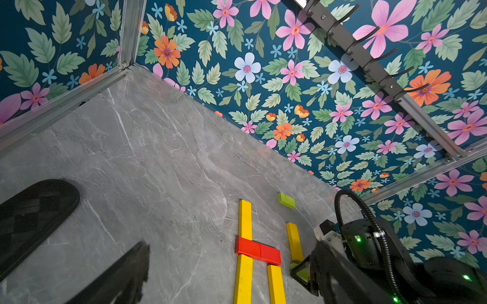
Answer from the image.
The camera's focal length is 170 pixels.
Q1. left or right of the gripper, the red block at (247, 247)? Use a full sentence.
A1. Relative to the gripper, the red block at (247, 247) is on the right.

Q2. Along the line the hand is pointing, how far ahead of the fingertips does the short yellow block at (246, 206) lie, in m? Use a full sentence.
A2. The approach depth from the fingertips to the short yellow block at (246, 206) is about 0.266 m.

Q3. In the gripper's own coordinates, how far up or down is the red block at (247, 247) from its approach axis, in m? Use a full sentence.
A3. The up/down offset of the red block at (247, 247) from the tool axis, in the gripper's own frame, is 0.251 m down.

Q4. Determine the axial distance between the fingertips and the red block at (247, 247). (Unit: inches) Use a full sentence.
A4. Projected onto the approach axis, the distance from the fingertips to the red block at (247, 247) comes to 7.1 in.

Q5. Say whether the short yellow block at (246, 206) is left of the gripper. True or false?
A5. False

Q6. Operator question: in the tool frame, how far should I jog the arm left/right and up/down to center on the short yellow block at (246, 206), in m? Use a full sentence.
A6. The alignment correction needed for the short yellow block at (246, 206) in the gripper frame is 0.026 m to the right and 0.219 m down.

